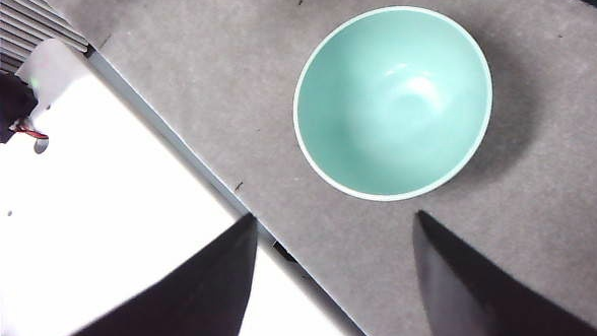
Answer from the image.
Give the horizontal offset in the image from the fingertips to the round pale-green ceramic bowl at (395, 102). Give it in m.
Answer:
right: 0.044 m
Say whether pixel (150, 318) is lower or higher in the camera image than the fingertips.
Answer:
lower
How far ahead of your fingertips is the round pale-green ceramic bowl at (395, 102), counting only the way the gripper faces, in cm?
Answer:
20.1 cm
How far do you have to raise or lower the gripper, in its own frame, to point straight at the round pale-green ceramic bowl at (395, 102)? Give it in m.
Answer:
down: 0.035 m
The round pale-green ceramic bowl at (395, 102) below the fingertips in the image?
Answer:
no
